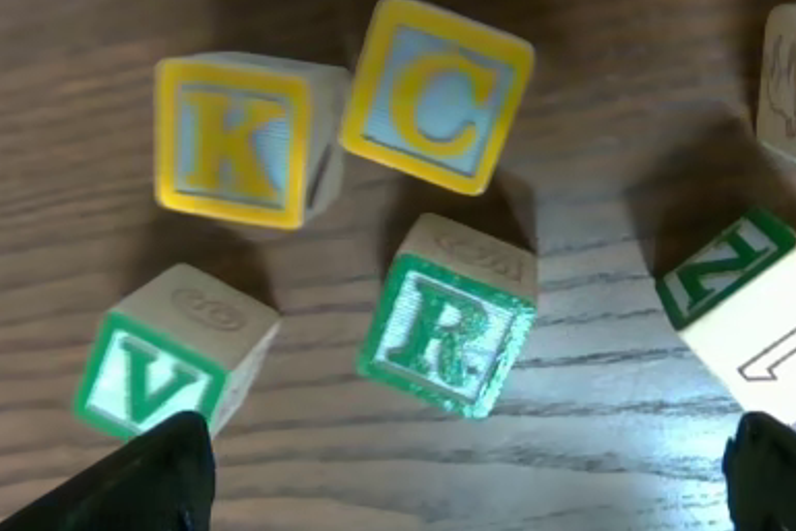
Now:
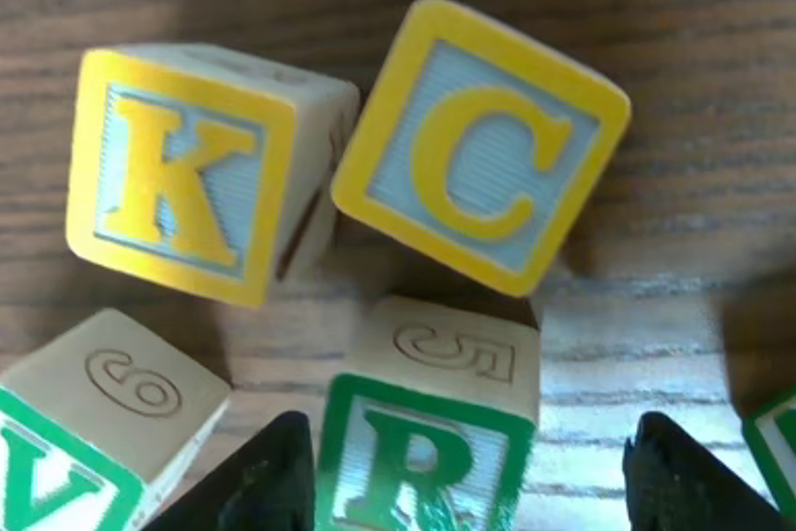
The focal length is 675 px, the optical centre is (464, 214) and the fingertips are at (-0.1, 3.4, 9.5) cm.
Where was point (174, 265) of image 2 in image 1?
[236, 205]
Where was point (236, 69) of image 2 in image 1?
[261, 63]
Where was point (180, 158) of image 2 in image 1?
[234, 127]
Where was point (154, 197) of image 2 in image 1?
[217, 158]
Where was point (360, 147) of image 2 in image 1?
[354, 106]
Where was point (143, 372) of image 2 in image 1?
[213, 303]
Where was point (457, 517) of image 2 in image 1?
[467, 370]
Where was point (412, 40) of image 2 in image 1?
[380, 28]
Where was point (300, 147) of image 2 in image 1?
[314, 111]
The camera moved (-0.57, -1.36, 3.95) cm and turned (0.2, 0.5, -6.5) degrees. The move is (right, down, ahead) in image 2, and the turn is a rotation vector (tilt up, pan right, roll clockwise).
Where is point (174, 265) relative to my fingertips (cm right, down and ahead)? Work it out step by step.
Same point in image 1: (236, 205)
Lens distortion: small
Without the rotation = (236, 205) rotated by (-0.2, -0.5, 6.5) degrees = (232, 181)
Parallax in y = 181 - 265 = -84 px
Pixels from centre = 181 - 214 = -33 px
Depth = (focal length * move down - pixels from centre * move ahead) / parallax = (675 * (-1.36) - (-33) * 3.95) / (-84) = (-918 - (-130.35)) / (-84) = -787.65 / (-84) = 9.4 cm
Right of the camera = (x - centre x) * depth / focal length = (174 - 464) * 9.4 / 675 = -4.0 cm
Down from the camera = (y - centre y) * depth / focal length = (265 - 214) * 9.4 / 675 = 0.7 cm
From the fingertips = (right, down, depth) - fingertips = (-4.0, 0.7, 9.4) - (-0.1, 3.4, 9.5) = (-3.9, -2.7, -0.1) cm
If I closed now, would that point be between the fingertips? no
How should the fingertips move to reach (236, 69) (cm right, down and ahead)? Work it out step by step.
Same point in image 1: (261, 63)
Lens distortion: small
Without the rotation = (261, 63) rotated by (-0.2, -0.5, 6.5) degrees = (273, 43)
Parallax in x = 273 - 236 = 37 px
Pixels from centre = 273 - 464 = -191 px
Depth = (focal length * move right - pixels from centre * move ahead) / parallax = (675 * (-0.57) - (-191) * 3.95) / 37 = (-384.75 - (-754.45)) / 37 = 369.7 / 37 = 10.0 cm
Right of the camera = (x - centre x) * depth / focal length = (236 - 464) * 10.0 / 675 = -3.4 cm
Down from the camera = (y - centre y) * depth / focal length = (69 - 214) * 10.0 / 675 = -2.1 cm
From the fingertips = (right, down, depth) - fingertips = (-3.4, -2.1, 10.0) - (-0.1, 3.4, 9.5) = (-3.3, -5.5, 0.5) cm
If I closed now, would that point be between the fingertips? no
